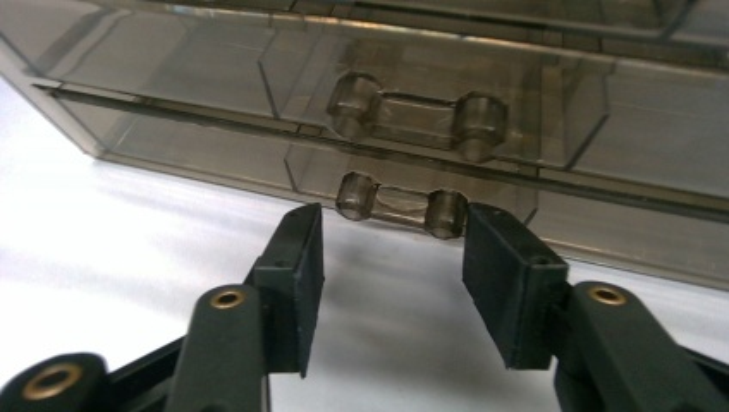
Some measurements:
Between the spot at pixel [477, 230] and the spot at pixel [428, 184], how far is it, in mm?
They're about 15 mm apart.

Is the spot at pixel [477, 230] further away from the camera than the spot at pixel [356, 301]? Reply YES or NO.
NO

Please tell me whether the spot at pixel [428, 184] or the spot at pixel [245, 229] is farther from the camera.
The spot at pixel [245, 229], I'd say.

How much distance separates the camera from the spot at pixel [575, 205], in mm?
Estimated at 88 mm.

The spot at pixel [607, 71]: less than 100 mm from camera? Reply YES or NO.
YES

What depth would a depth sensor at the camera report for the spot at pixel [300, 167], in mm?
Looks like 110 mm.

